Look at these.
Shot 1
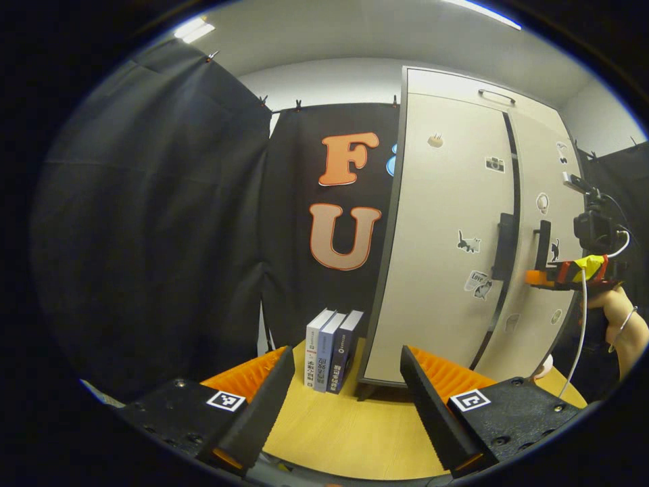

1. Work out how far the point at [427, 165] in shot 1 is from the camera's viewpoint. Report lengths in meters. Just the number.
0.376
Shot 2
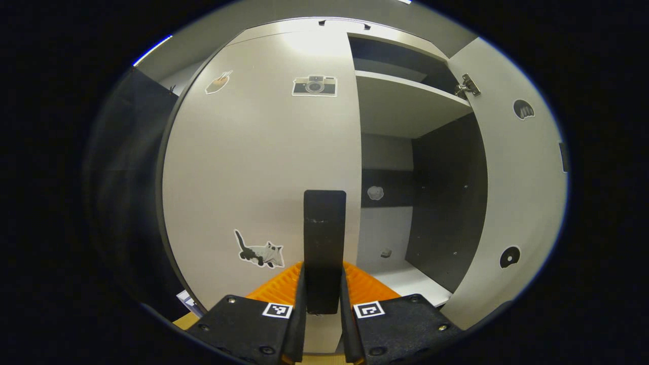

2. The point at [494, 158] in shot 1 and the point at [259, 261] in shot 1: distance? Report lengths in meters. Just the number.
1.010
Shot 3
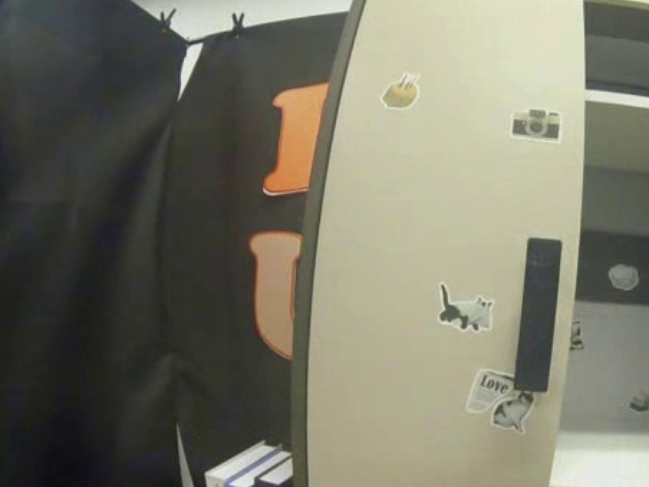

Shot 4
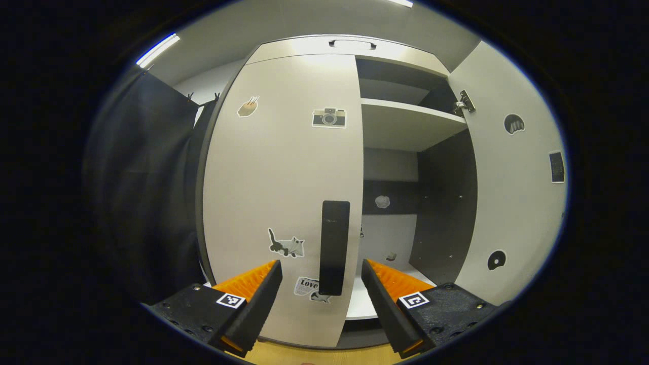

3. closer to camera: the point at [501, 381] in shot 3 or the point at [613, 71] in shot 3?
point at [501, 381] in shot 3
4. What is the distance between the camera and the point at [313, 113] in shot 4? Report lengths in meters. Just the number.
0.219
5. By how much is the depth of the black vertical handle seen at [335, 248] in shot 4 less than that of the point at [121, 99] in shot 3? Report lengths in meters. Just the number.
0.795
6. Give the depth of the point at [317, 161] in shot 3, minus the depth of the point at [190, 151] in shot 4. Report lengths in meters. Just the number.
-0.234
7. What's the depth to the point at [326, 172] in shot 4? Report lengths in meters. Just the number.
0.207
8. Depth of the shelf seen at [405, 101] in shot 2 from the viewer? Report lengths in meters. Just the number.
0.229
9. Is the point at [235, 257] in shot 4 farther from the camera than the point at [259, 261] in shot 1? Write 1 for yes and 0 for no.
0
